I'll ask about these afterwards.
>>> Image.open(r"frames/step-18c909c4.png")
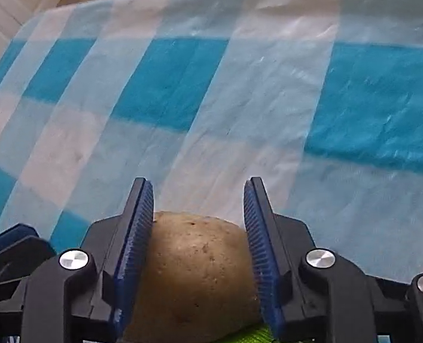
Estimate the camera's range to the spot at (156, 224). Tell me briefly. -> 117 mm.
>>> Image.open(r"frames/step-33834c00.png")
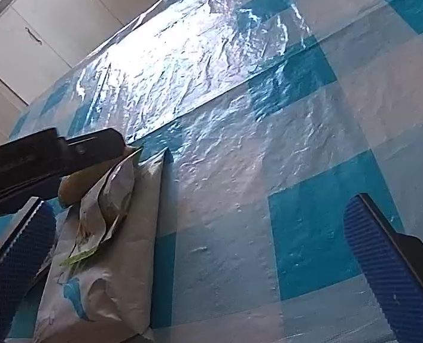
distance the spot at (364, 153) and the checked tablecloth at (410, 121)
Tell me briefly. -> Somewhere around 27 mm.
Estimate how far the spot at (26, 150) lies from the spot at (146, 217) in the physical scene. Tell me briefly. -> 76 mm or so.
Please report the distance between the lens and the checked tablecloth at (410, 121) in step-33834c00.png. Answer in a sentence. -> I'd estimate 154 mm.
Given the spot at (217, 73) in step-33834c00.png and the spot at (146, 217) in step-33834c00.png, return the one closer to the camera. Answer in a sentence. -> That's the spot at (146, 217) in step-33834c00.png.
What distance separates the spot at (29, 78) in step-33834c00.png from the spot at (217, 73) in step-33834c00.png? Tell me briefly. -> Roughly 2020 mm in a straight line.
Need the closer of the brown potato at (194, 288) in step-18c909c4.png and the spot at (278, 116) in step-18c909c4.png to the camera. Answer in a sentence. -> The brown potato at (194, 288) in step-18c909c4.png is closer to the camera.
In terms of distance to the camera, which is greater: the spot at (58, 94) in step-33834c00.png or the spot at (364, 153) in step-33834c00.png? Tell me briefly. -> The spot at (58, 94) in step-33834c00.png, I'd say.
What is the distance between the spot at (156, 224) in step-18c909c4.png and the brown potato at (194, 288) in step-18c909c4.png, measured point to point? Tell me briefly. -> Approximately 27 mm.
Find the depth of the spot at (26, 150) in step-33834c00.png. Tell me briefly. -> Looks like 163 mm.
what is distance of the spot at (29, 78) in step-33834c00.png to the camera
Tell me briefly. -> 1931 mm, roughly.
